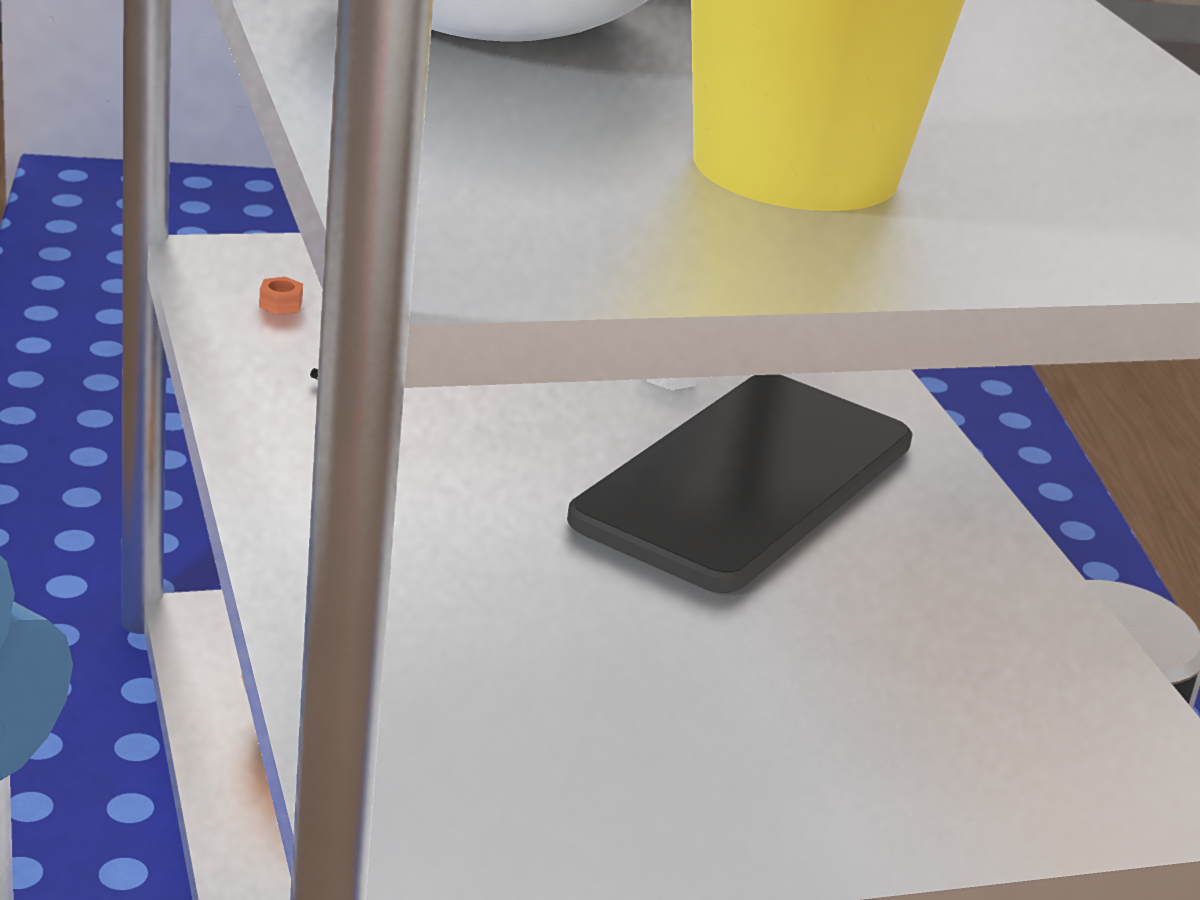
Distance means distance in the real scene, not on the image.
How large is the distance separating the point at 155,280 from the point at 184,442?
28.6cm

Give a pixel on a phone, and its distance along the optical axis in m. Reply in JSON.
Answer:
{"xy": [740, 481], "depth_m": 0.782}

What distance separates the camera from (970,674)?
70.7 centimetres

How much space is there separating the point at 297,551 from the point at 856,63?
28.5 cm

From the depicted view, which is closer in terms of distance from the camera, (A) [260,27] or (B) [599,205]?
(B) [599,205]

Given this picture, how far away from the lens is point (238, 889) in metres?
0.848

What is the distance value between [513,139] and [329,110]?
50 mm

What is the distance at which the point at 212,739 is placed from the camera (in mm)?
926

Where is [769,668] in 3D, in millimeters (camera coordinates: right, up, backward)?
(54, -70, -697)

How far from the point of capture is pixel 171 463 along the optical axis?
3.765ft

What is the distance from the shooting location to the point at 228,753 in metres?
0.919

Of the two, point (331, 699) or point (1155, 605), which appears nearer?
point (331, 699)

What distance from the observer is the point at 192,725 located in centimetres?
93.3

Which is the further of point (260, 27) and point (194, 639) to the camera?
point (194, 639)

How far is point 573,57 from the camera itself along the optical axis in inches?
24.97

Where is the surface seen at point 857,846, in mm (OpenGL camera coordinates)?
(74, -113, -625)

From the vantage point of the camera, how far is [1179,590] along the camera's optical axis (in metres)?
2.693

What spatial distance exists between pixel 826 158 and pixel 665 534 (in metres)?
0.226
